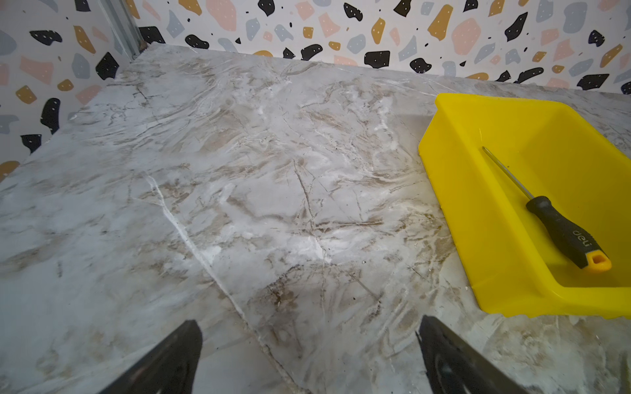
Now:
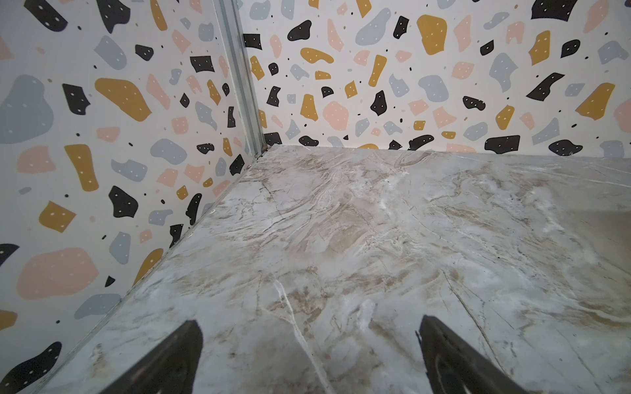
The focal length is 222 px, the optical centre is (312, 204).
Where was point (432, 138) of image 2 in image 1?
[321, 48]
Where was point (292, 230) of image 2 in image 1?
[168, 134]
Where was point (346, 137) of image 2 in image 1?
[238, 40]
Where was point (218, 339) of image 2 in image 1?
[88, 223]
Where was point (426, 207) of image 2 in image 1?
[297, 112]
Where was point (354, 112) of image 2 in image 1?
[241, 8]
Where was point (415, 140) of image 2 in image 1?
[306, 49]
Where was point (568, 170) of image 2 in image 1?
[412, 84]
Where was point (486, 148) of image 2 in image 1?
[365, 62]
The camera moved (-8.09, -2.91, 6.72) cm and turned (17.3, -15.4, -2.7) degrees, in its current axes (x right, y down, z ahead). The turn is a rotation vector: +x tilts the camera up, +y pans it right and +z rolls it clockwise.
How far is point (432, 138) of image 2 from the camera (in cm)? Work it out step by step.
In image 1: (321, 48)
Lens distortion: small, but non-square pixels can throw off triangulation
Depth by eye ~ 45.8 cm
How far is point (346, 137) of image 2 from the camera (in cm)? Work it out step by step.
In image 1: (238, 40)
Lens distortion: small, but non-square pixels can throw off triangulation
Depth by eye ~ 50.1 cm
